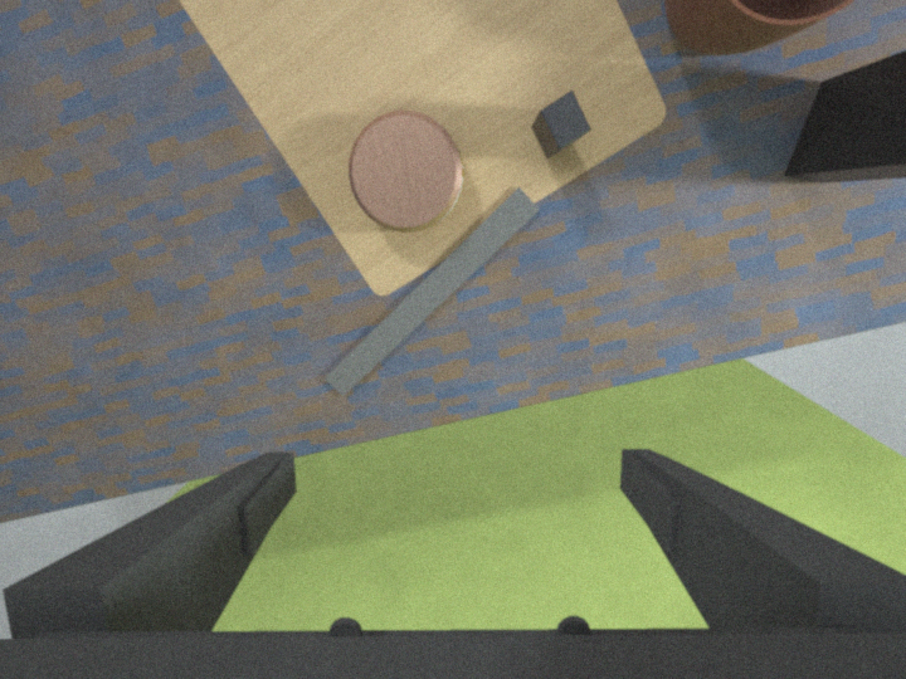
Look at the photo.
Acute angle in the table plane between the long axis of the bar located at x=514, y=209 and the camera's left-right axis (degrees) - 44°
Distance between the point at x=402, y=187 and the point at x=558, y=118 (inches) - 4.6 inches
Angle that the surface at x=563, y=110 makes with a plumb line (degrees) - 90°
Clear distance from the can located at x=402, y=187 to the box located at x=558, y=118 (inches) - 2.2 inches
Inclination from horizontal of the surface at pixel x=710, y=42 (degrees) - 84°
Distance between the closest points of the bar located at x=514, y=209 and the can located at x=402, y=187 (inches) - 0.9 inches
